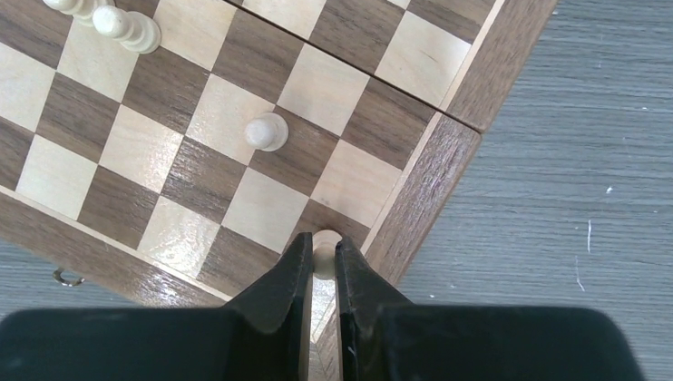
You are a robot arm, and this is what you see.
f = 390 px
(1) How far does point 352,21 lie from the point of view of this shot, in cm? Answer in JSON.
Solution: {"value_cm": 16.1}
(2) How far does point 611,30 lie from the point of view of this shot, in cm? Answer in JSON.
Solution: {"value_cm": 18.5}
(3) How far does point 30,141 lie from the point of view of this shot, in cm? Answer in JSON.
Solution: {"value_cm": 17.2}
